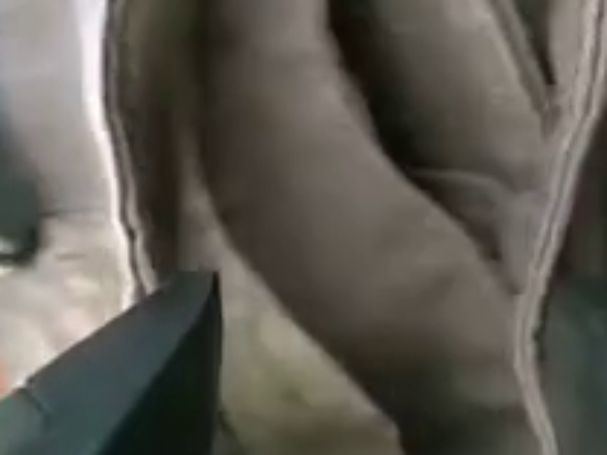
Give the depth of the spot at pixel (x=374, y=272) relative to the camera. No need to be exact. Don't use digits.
one hundred thirty-nine millimetres
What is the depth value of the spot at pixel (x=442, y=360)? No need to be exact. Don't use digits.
one hundred forty-two millimetres
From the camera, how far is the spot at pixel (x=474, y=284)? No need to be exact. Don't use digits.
one hundred thirty-six millimetres
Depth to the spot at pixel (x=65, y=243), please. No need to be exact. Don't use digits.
one hundred seventy-one millimetres
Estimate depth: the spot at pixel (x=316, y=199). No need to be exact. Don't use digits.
one hundred thirty-nine millimetres
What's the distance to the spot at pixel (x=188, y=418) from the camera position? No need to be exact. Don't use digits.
seventy-six millimetres
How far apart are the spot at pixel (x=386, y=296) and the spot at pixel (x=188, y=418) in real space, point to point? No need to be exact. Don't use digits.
sixty-seven millimetres
